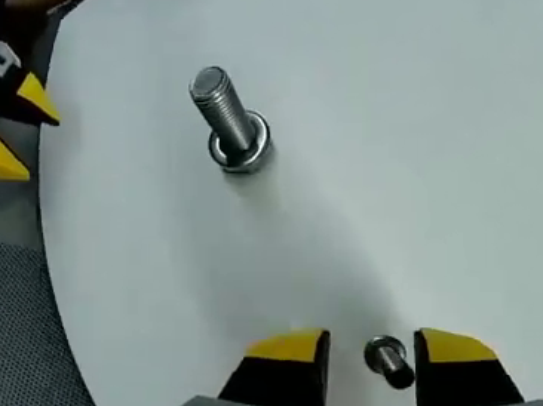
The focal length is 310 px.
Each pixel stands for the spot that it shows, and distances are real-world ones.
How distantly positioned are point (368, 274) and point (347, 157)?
6.9 cm

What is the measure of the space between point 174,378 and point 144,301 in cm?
5.0

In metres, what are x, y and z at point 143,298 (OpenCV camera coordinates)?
(-0.085, 0.059, 0.183)

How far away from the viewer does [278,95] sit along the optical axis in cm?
20.3

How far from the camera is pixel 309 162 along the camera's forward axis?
183 millimetres

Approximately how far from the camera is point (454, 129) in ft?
0.550

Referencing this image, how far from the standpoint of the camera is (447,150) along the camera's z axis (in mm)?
165

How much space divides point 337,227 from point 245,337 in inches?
3.15

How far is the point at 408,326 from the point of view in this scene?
142mm

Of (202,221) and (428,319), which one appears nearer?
(428,319)

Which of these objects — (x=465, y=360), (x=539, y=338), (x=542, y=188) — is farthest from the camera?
(x=542, y=188)

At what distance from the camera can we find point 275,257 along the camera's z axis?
17.1 centimetres

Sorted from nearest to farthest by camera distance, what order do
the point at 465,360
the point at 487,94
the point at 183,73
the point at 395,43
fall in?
1. the point at 465,360
2. the point at 487,94
3. the point at 395,43
4. the point at 183,73

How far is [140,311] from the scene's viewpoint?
181 millimetres

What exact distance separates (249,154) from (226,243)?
2.06 inches

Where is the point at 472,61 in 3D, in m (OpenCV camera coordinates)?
(0.143, -0.108, 0.180)

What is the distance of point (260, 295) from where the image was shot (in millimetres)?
167

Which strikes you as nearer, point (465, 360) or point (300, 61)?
point (465, 360)

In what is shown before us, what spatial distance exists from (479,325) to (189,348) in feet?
0.541

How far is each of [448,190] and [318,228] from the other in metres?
0.079

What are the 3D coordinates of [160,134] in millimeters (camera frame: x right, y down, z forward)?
(-84, -49, 218)

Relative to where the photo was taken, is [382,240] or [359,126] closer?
[382,240]

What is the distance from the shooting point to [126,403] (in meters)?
0.165
